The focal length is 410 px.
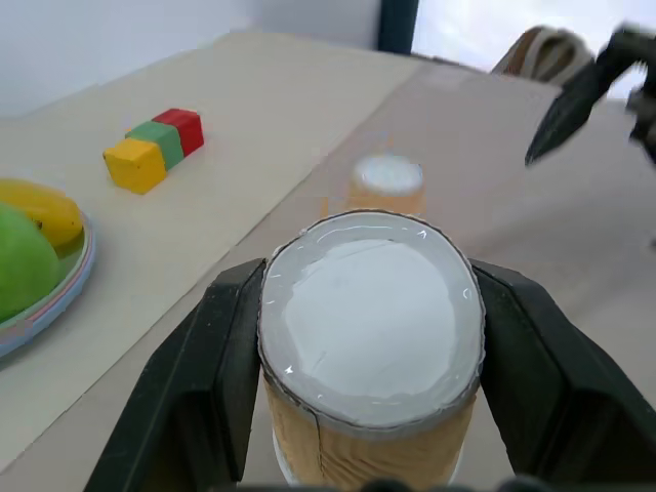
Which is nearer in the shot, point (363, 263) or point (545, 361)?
point (545, 361)

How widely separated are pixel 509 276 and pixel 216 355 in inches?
2.33

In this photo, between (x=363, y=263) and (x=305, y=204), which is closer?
(x=363, y=263)

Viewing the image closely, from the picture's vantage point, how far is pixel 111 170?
41.1 centimetres

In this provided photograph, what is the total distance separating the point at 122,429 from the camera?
0.191 ft

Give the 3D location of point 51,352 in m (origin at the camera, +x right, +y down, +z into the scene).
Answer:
(-0.189, 0.072, 0.273)

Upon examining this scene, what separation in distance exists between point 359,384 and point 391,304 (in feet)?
0.06

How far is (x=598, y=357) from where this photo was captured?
6.2 cm

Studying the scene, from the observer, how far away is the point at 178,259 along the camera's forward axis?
343 mm

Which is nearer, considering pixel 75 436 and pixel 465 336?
pixel 465 336

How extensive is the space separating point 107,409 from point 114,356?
3.9 cm

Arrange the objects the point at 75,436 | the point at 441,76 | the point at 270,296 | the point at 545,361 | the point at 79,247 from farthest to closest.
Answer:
1. the point at 441,76
2. the point at 79,247
3. the point at 75,436
4. the point at 270,296
5. the point at 545,361

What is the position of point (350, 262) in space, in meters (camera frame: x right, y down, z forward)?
(0.005, 0.003, 0.092)

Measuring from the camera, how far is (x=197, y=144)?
483mm

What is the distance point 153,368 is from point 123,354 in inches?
9.66

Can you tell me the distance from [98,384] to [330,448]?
238 millimetres

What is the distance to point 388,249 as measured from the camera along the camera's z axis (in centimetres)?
9.4

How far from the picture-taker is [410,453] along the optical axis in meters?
0.08

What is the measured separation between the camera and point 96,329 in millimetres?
288

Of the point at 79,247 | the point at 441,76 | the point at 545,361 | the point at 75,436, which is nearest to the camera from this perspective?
the point at 545,361

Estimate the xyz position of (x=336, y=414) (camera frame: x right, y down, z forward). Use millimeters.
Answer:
(2, 29, 71)

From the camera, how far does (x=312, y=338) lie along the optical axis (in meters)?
0.08

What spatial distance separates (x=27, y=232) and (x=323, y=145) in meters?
0.33
